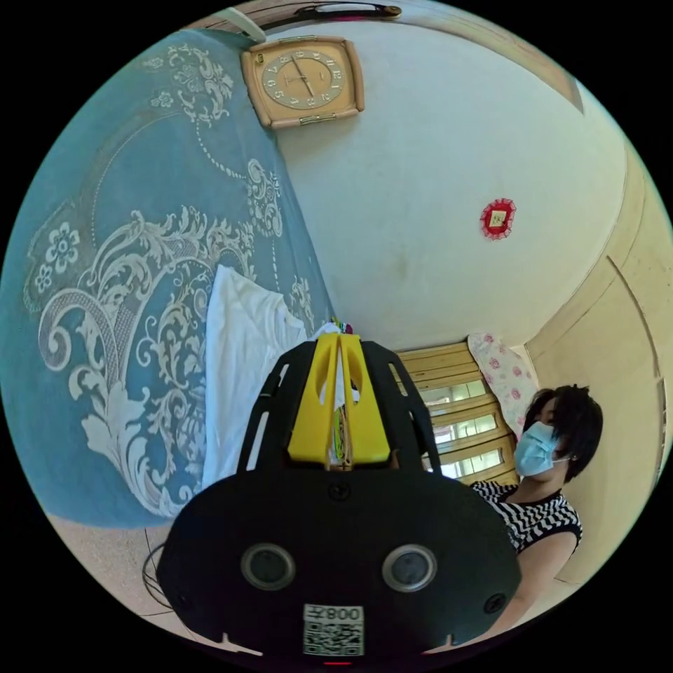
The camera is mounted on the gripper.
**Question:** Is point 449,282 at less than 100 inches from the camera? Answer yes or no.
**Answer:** yes

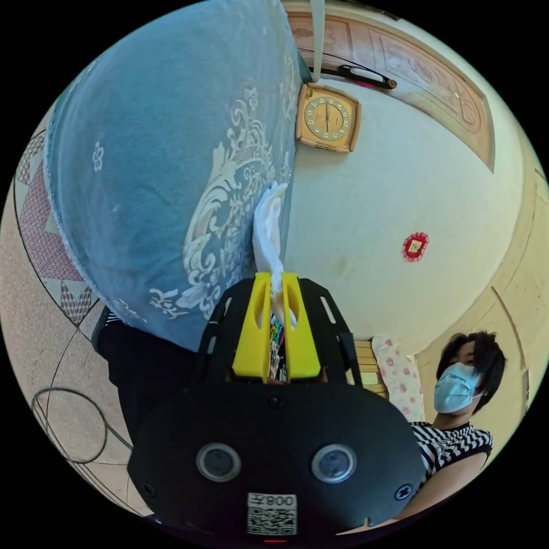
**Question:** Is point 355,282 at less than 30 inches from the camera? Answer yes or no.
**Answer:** no

